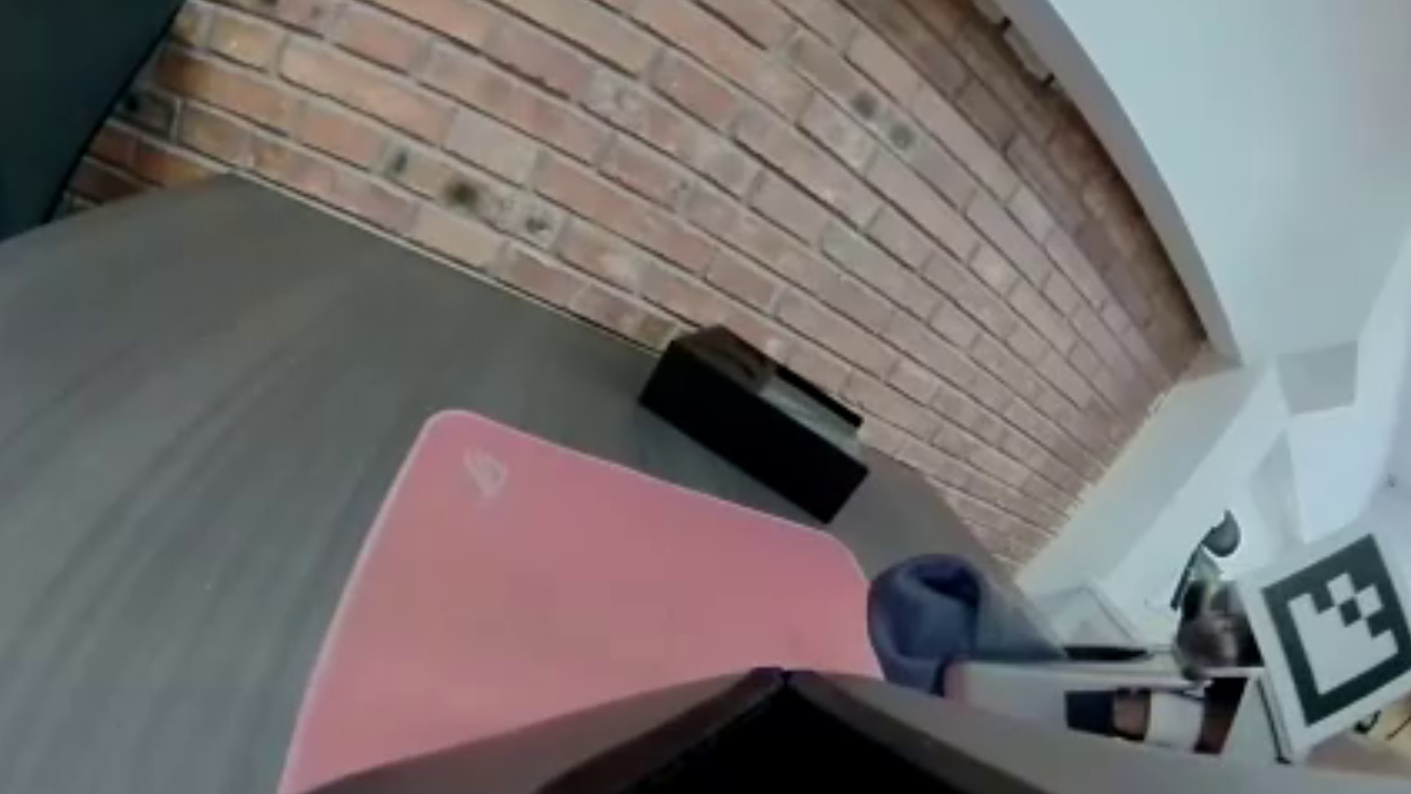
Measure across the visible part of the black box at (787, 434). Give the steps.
Real span: about 24.6 cm
Endpoints: (664, 354), (860, 481)
Span in the image = sqrt((860 - 664)^2 + (481 - 354)^2) = 234 px
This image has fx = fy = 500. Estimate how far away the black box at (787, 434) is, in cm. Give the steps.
Distance = focal length * real span / span in the image = 500 * 24.6 / 234 = 52.6 cm
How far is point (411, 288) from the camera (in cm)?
44.5
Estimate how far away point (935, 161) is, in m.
0.670
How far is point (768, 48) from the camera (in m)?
0.532
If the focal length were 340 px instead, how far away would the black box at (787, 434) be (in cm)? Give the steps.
Distance = focal length * real span / span in the image = 340 * 24.6 / 234 = 35.7 cm
